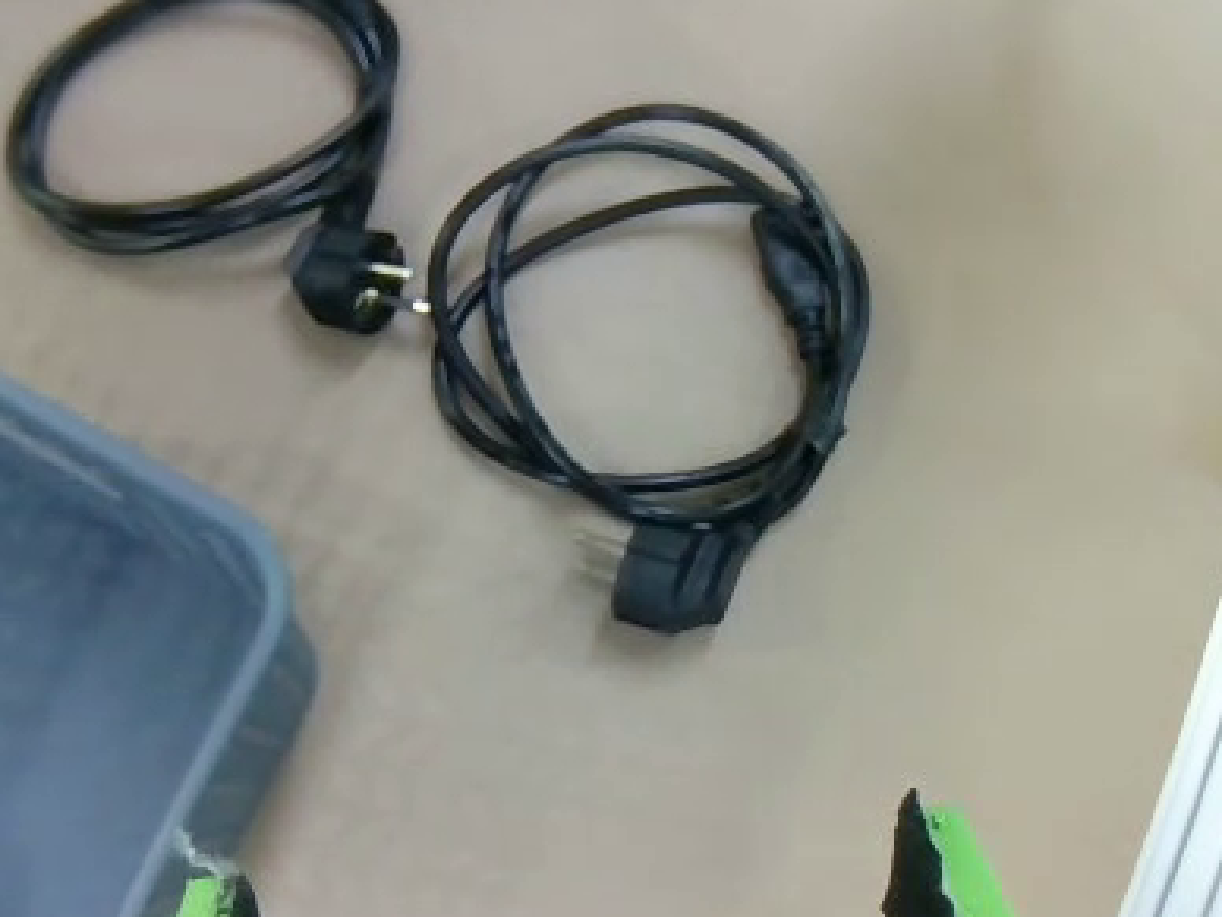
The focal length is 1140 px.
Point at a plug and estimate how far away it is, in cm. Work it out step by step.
Pixel: (351, 275)
Opposite edges: (300, 302), (400, 254)
Apparent size = sqrt((400 - 300)^2 + (302 - 254)^2) = 111 px
True size ≈ 3.8 cm
Depth = focal length * true size / apparent size = 1140 * 3.8 / 111 = 39.0 cm
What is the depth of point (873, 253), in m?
0.428
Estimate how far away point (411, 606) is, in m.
0.387
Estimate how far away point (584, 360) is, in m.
0.408
